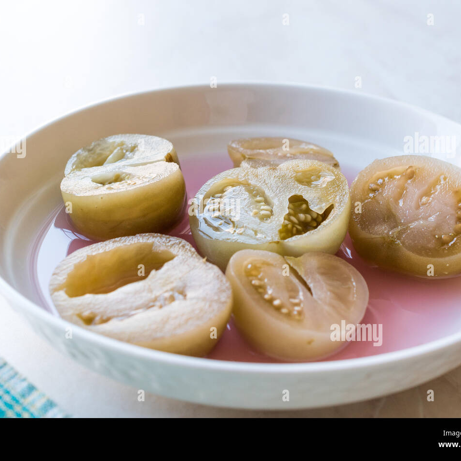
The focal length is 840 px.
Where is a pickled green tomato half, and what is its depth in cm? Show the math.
Location: (144, 293)
Opposite edges: (51, 276), (230, 310)
Size in pixels = √((230 − 51)² + (310 − 276)²) = 182 px
Actual size ≈ 6.3 cm
Distance from the camera = focal length × actual size / size in pixels = 840 × 6.3 / 182 = 29.1 cm
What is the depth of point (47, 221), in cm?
36.5
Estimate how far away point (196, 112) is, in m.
0.43
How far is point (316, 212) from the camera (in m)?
0.33
